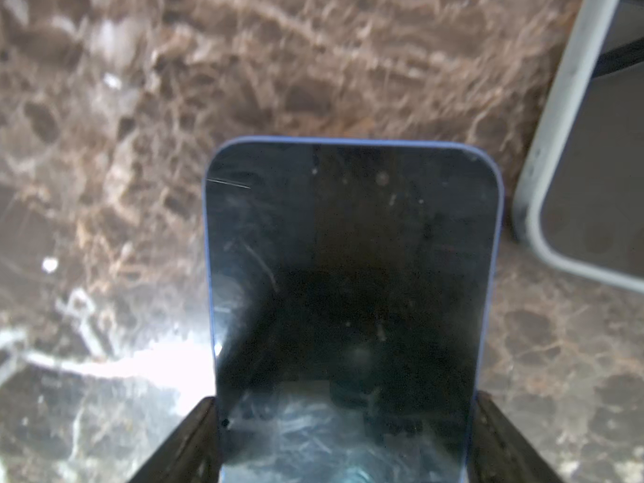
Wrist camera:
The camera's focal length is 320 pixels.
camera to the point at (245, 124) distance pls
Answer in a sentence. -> The depth at the point at (245, 124) is 8.1 cm.
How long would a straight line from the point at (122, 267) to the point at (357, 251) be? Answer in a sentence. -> The segment joining the point at (122, 267) and the point at (357, 251) has a length of 6.7 cm.
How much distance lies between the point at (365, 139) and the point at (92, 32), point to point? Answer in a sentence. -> In the real scene, the point at (365, 139) and the point at (92, 32) are separated by 7.1 cm, point to point.
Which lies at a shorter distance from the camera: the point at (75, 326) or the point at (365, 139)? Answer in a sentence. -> Of the point at (75, 326) and the point at (365, 139), nearest the camera position is the point at (365, 139).
